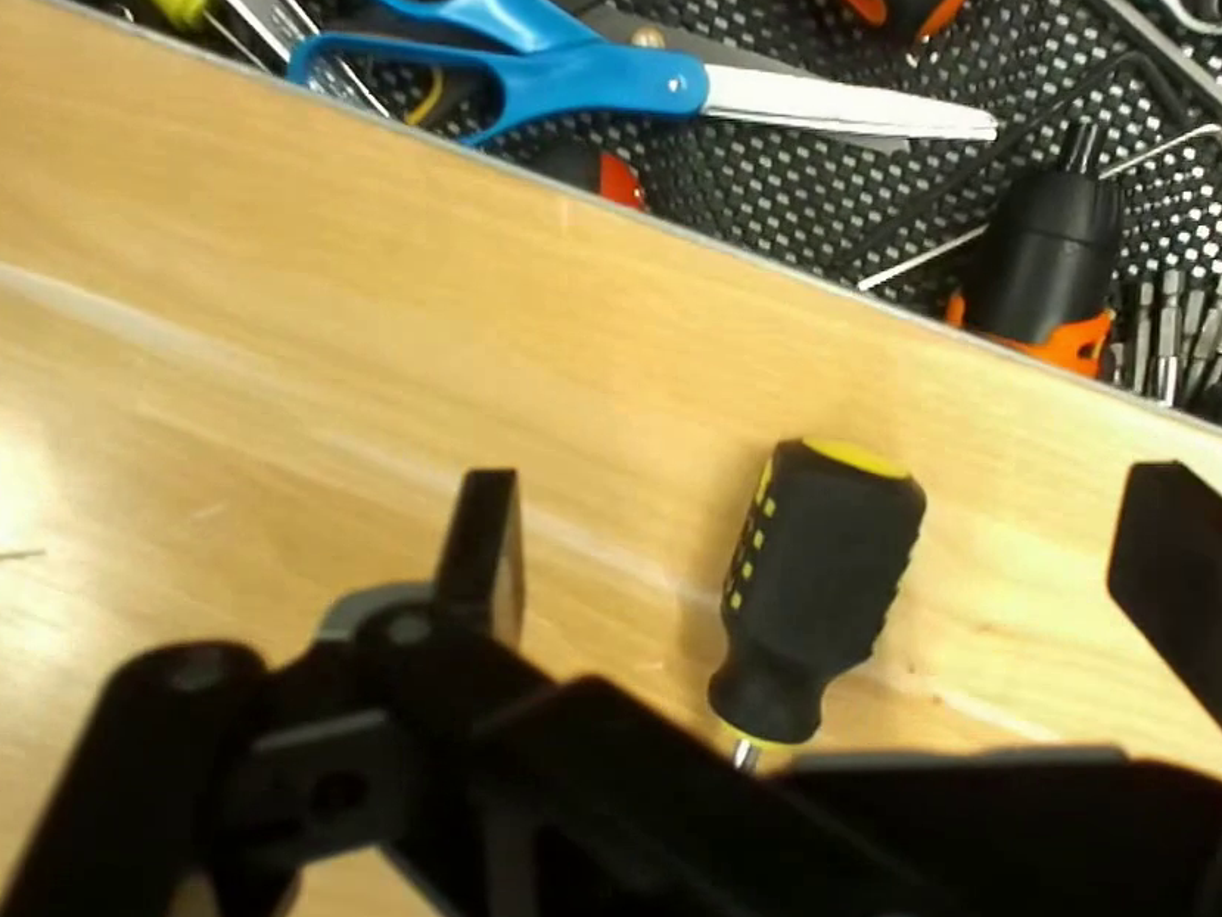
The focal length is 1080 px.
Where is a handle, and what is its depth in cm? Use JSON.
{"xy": [823, 577], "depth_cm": 24.4}
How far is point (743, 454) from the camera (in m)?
0.257
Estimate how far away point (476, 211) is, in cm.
24.8
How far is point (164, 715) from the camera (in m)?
0.094
